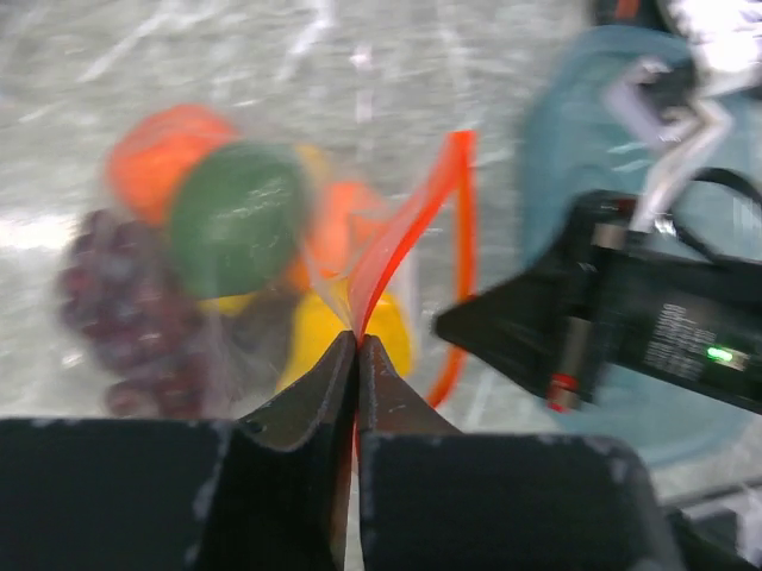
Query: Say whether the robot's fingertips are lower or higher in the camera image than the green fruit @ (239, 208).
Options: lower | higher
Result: lower
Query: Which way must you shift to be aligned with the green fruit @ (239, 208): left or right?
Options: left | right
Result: left
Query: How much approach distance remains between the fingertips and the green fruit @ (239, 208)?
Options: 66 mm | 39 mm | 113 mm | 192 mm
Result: 113 mm
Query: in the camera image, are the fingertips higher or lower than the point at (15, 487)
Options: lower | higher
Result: higher
